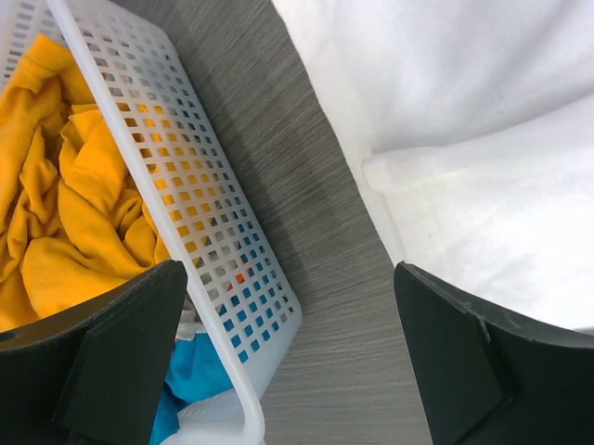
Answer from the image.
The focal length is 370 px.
distance gripper fingertips→the white cloth at <433, 90>? Answer in millimetres.
Answer: Roughly 131 millimetres
